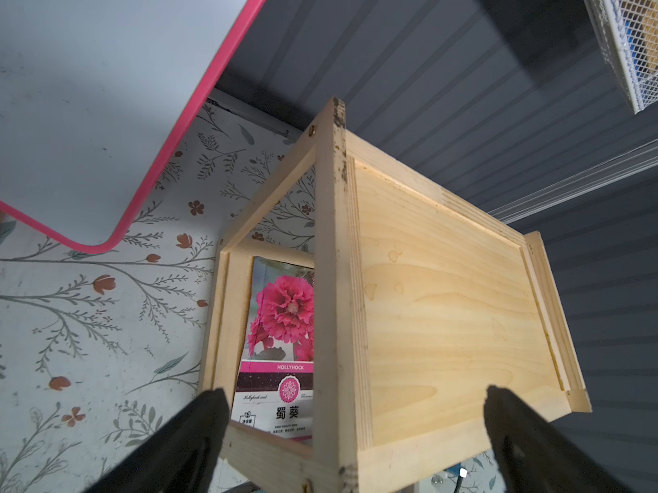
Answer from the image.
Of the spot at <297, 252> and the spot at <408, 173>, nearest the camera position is the spot at <408, 173>.
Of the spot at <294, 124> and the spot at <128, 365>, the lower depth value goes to the spot at <128, 365>.
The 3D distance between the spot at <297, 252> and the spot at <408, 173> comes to 19.3 centimeters.
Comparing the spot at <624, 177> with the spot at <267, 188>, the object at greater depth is the spot at <624, 177>.
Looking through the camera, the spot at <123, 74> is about 16.4 centimeters away.
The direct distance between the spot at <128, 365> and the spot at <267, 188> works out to 18.7 centimeters.
